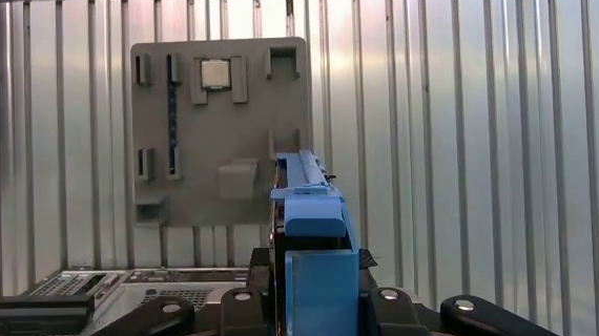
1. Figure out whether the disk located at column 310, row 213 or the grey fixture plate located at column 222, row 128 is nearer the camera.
The disk, by the look of it.
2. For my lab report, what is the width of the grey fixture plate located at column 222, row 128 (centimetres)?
About 20.8 cm, judging by the image.
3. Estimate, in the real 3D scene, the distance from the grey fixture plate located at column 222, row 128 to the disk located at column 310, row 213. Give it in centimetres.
37.0 cm or so.
